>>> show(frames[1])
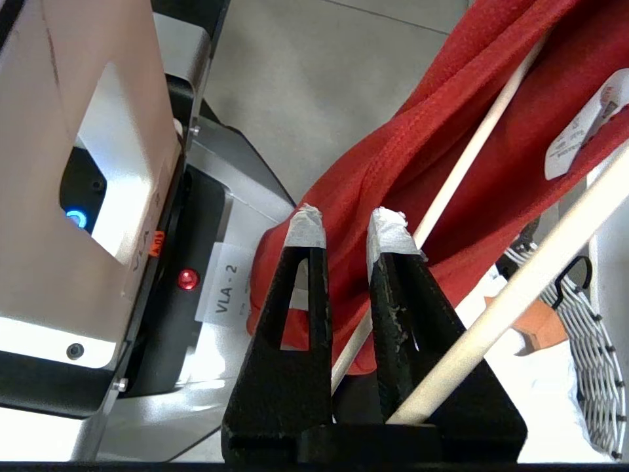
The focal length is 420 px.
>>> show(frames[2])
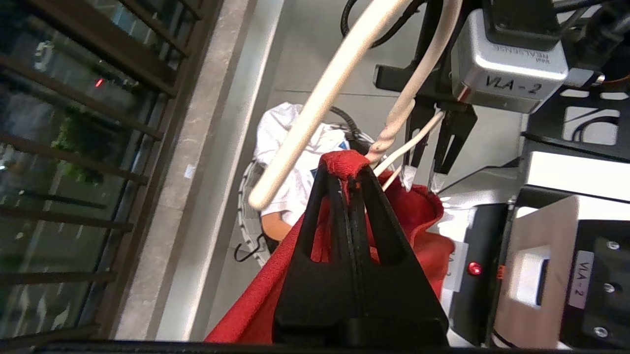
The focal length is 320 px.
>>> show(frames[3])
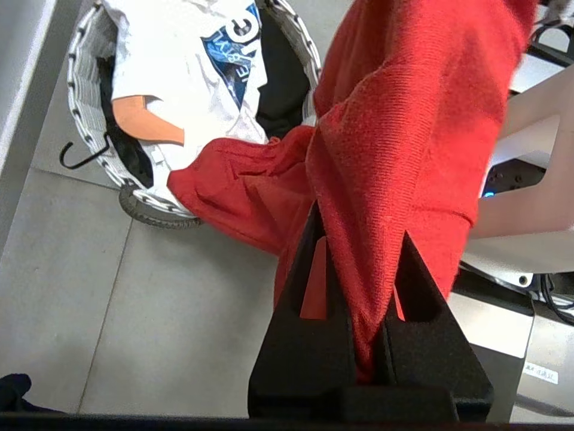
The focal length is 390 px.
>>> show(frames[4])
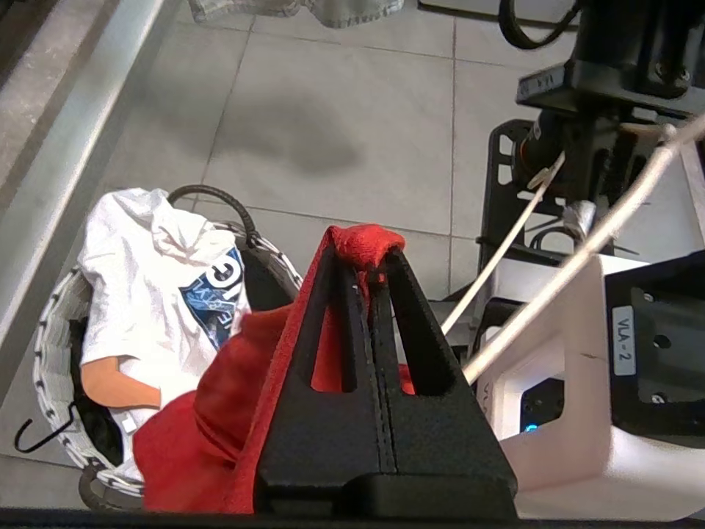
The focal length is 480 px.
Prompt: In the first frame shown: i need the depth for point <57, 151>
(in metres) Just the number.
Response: 0.134

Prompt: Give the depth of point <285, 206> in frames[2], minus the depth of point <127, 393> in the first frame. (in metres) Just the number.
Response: 0.265

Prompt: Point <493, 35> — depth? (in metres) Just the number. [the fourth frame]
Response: 1.511

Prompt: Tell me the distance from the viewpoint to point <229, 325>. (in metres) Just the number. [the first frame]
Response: 0.505

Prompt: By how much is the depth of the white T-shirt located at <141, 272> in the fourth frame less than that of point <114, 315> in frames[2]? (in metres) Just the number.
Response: 0.181

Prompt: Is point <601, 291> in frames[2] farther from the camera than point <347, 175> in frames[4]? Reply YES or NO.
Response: NO.

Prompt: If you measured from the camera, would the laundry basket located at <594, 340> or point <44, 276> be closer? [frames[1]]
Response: point <44, 276>

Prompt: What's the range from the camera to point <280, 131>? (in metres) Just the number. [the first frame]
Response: 0.839

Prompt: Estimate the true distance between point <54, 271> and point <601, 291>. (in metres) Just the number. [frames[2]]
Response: 0.959

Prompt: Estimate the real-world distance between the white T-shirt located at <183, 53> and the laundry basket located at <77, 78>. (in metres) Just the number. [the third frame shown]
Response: 0.158

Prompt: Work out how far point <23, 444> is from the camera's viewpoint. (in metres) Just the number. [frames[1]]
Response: 0.260

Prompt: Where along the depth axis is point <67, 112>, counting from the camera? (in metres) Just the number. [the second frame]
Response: 0.713

